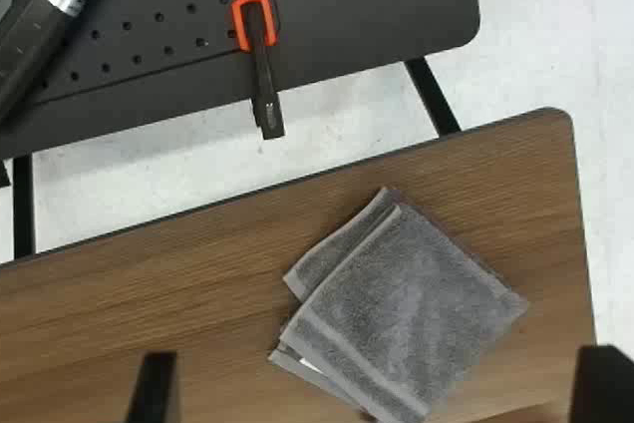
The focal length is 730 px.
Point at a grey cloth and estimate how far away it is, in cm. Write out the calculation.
Pixel: (406, 312)
Edge pixels: (320, 388), (452, 240)
Size in the image = sqrt((452 - 320)^2 + (388 - 240)^2) = 198 px
Actual size ≈ 18.7 cm
Distance = focal length * actual size / size in the image = 730 * 18.7 / 198 = 68.9 cm
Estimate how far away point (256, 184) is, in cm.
142.1
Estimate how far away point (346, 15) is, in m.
0.583
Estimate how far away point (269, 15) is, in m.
0.575
